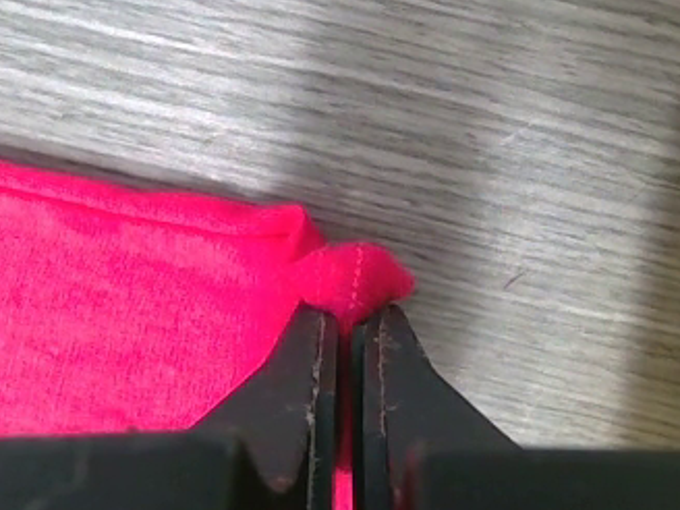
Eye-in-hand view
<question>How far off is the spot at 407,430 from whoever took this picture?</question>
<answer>Roughly 8.8 cm</answer>
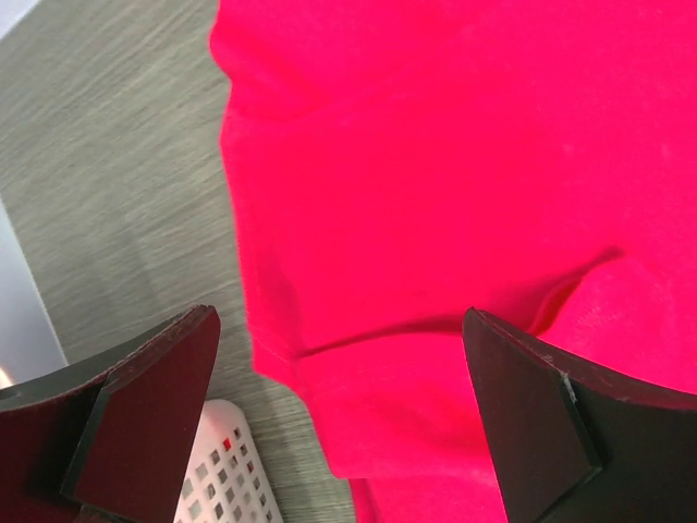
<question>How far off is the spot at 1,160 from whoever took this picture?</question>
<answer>Roughly 31.8 cm</answer>
